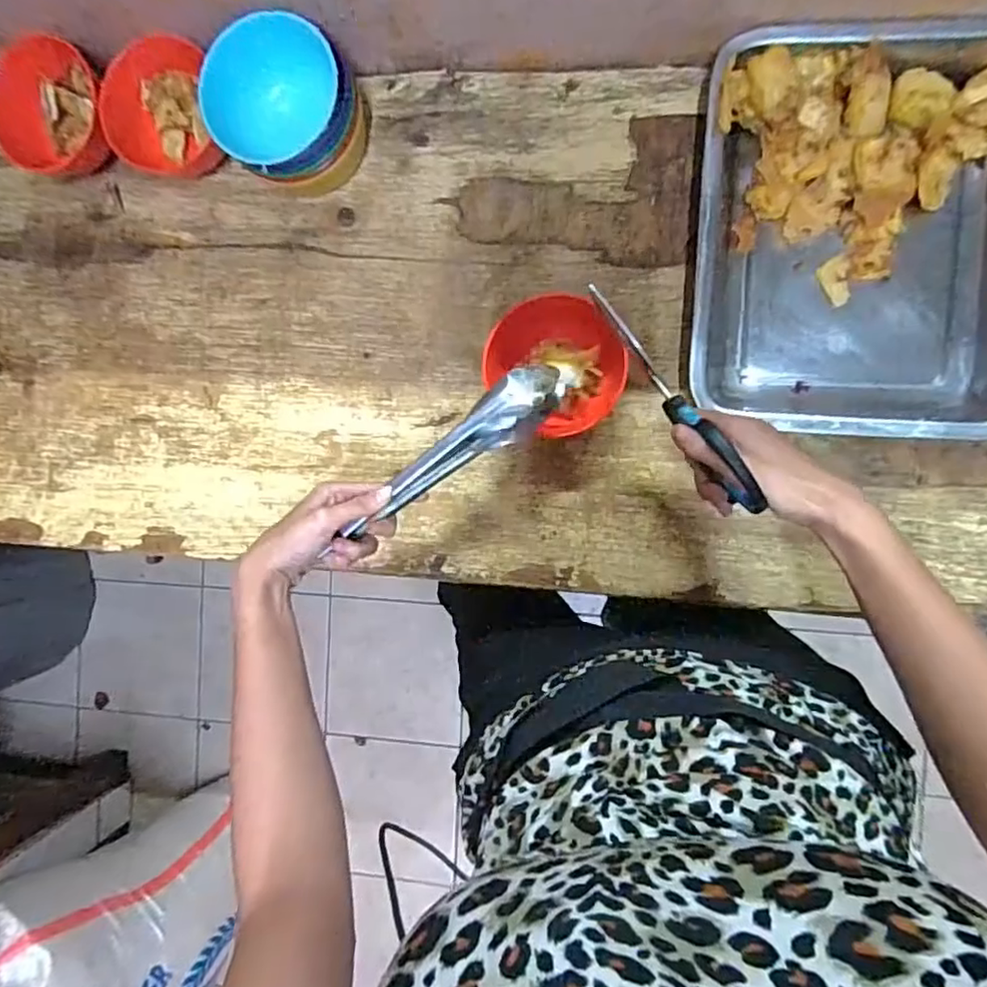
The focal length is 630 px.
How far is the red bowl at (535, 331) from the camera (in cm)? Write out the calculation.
Opposite edges: (481, 365), (628, 365)
Real size ≈ 12.2 cm
Apparent size = 628 − 481 = 147 px
Depth = focal length × real size ÷ apparent size = 630 × 12.2 ÷ 147 = 52.3 cm
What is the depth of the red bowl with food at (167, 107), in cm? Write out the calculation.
Opposite edges: (161, 34), (161, 176)
Real size ≈ 12.7 cm
Apparent size = 176 − 34 = 142 px
Depth = focal length × real size ÷ apparent size = 630 × 12.7 ÷ 142 = 56.3 cm
